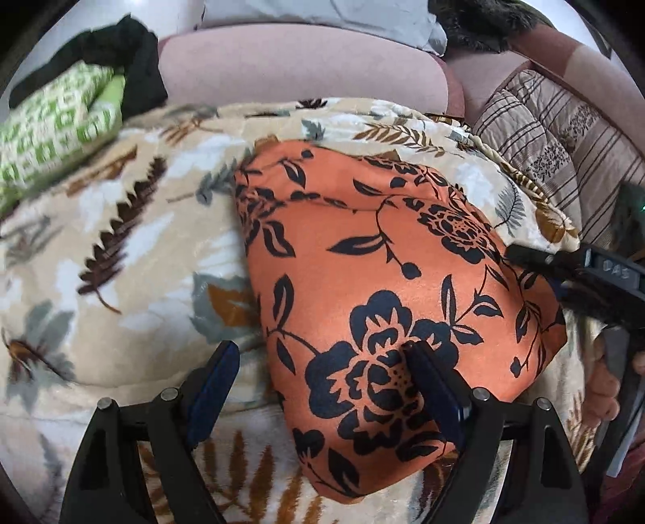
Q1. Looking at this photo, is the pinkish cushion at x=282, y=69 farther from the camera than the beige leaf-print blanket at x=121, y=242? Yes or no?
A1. yes

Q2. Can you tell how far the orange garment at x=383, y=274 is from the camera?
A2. Estimated at 12.6 cm.

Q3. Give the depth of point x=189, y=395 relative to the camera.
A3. Close to 7.1 cm.

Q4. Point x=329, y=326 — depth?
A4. 11.3 cm or so.

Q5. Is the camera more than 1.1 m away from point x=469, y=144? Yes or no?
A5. no

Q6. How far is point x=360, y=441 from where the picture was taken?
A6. Estimated at 8.5 cm.

